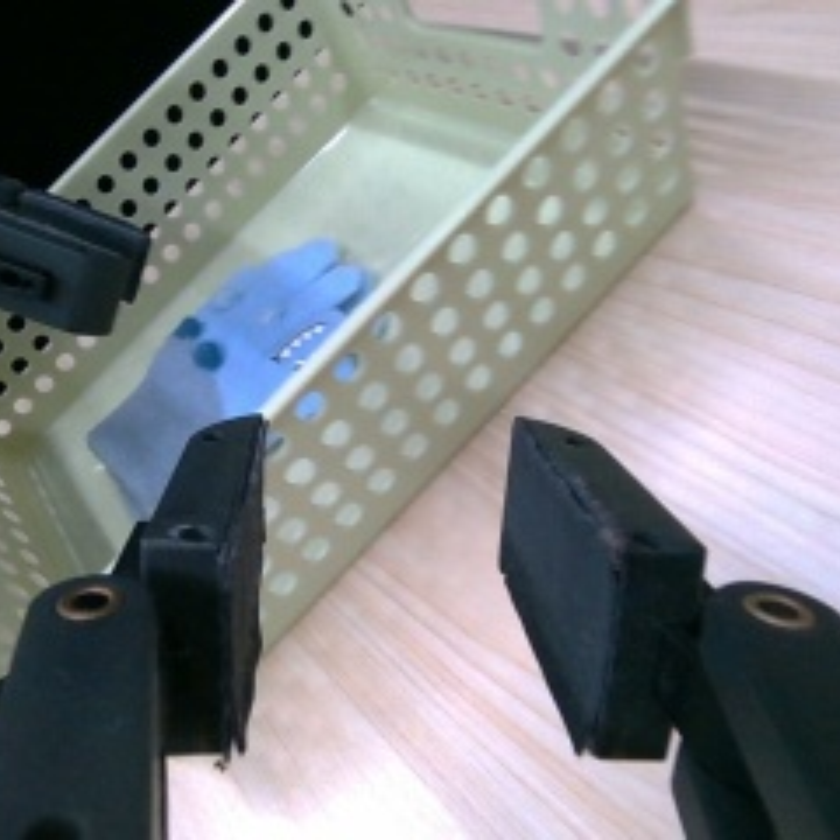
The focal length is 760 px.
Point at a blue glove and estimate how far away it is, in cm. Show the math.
Pixel: (236, 348)
Edges: (114, 472), (339, 247)
Size in the image = √((339 − 114)² + (472 − 247)²) = 318 px
True size ≈ 13.4 cm
Depth = focal length × true size / size in the image = 760 × 13.4 / 318 = 32.0 cm
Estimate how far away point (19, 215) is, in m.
0.205
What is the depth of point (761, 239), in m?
0.241
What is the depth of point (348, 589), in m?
0.254
